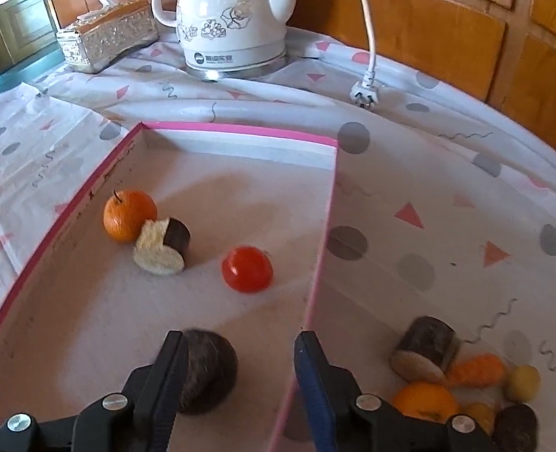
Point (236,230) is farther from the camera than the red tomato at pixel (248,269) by 4.7 centimetres.
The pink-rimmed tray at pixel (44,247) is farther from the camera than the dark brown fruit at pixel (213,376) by 5.4 centimetres.
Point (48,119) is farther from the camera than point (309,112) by 8.0 centimetres.
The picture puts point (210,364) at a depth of 14.4 centimetres.
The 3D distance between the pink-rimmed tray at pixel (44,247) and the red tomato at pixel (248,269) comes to 15.0 centimetres.
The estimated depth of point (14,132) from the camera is 37.9 centimetres.
